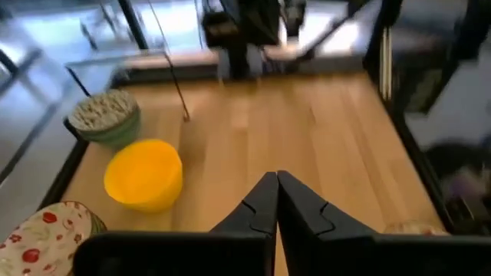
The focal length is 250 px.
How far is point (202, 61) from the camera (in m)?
0.805
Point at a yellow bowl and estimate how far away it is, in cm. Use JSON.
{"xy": [143, 171], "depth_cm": 44.7}
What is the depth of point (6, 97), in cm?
224.4
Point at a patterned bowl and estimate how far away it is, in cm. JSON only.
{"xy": [38, 248], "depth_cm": 31.7}
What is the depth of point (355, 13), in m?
0.622
